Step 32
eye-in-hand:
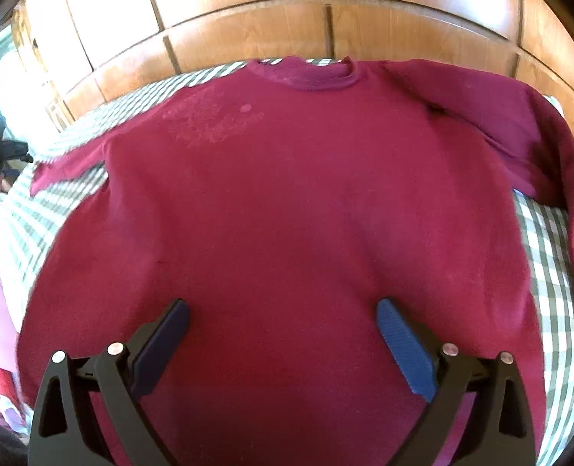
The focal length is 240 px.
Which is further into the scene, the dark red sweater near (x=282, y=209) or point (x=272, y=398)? The dark red sweater near (x=282, y=209).
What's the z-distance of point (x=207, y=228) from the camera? 134 mm.
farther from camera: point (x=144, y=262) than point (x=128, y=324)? Yes.
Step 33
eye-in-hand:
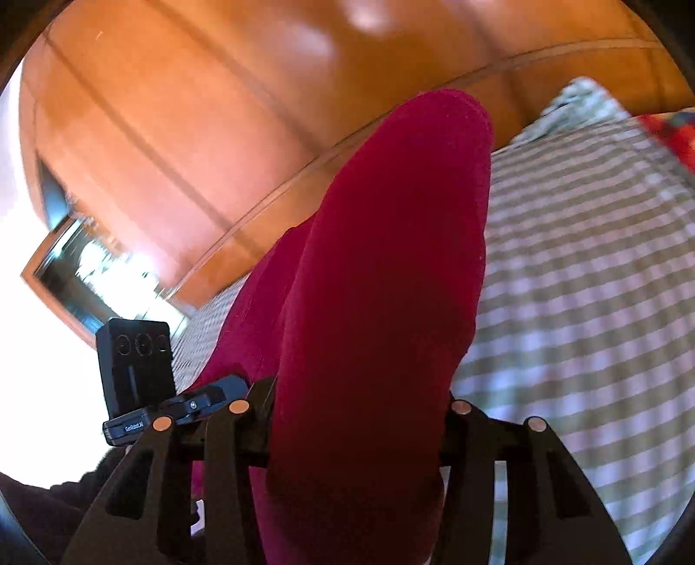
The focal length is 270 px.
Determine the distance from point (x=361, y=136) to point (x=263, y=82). 219 mm.
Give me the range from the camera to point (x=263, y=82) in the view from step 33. 368 mm.
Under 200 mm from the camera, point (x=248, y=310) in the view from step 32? Yes.
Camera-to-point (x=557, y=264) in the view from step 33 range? 211 mm.
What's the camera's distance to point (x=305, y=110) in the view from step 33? 417 mm.
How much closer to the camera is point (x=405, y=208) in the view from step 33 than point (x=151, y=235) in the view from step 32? 38 mm.
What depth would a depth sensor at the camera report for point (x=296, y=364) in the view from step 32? 92 mm.
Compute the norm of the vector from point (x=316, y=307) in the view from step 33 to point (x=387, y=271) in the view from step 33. 26 mm.
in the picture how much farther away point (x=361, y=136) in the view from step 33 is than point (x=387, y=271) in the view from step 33 354 mm.
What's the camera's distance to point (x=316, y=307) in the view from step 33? 86 mm.
